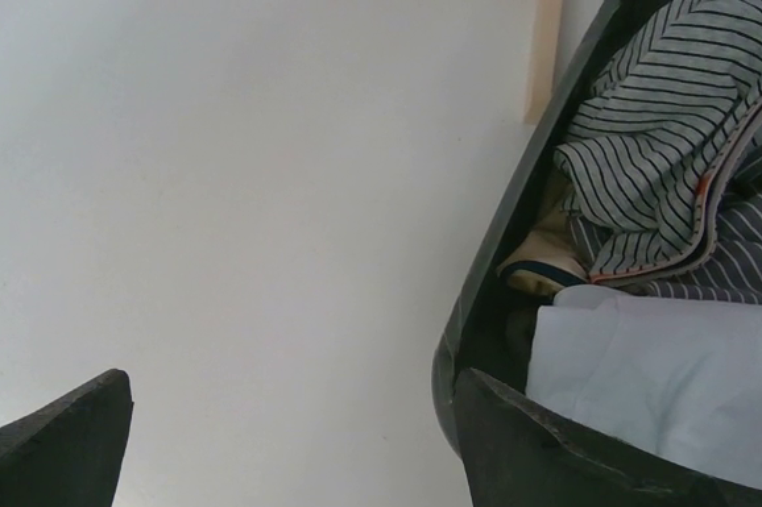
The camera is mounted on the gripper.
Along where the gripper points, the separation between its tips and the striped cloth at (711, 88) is 18 cm.
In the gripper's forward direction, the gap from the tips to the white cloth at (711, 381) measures 5 cm.
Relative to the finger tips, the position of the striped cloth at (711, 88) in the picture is higher.
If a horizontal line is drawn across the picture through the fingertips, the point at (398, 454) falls below it.
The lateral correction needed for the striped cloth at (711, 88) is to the right.
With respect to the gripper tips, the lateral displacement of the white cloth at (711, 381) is 17 cm right.
